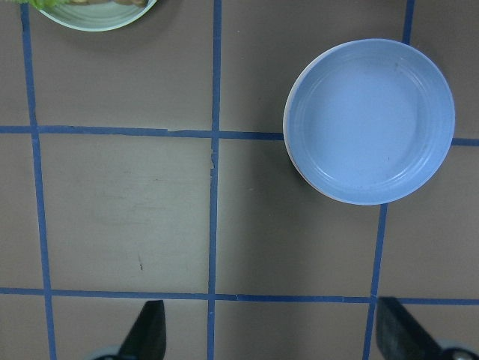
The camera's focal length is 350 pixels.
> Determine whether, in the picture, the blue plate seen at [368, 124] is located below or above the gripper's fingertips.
above
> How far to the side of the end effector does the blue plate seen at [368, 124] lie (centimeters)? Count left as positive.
-15.4
